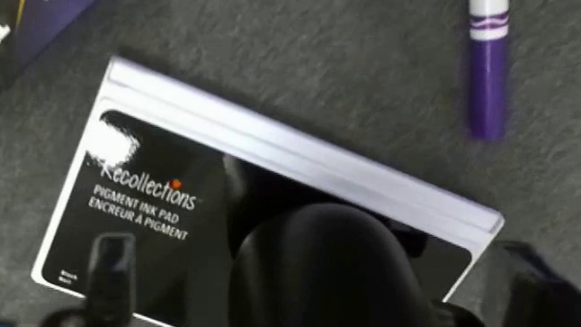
In this image, the depth of the black mug located at (327, 297) is roughly 22.7 cm.
The distance between the lens and the purple marker located at (487, 10) is 28.5 cm.
As the crow flies, the purple marker located at (487, 10) to the surface at (522, 139) is 6.8 cm.
Straight-line distance, the black mug located at (327, 297) to the surface at (288, 111): 10.7 cm.
The surface at (268, 147) and the surface at (190, 136) are 3.6 cm apart.
